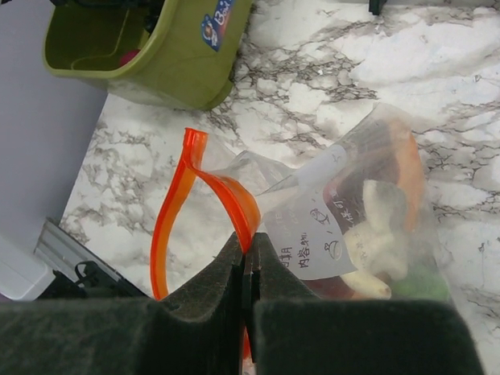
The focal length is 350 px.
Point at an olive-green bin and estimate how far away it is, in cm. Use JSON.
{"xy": [174, 76], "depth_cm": 45.6}
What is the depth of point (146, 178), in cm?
60.3
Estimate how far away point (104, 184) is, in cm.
66.4
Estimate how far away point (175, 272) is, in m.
0.531
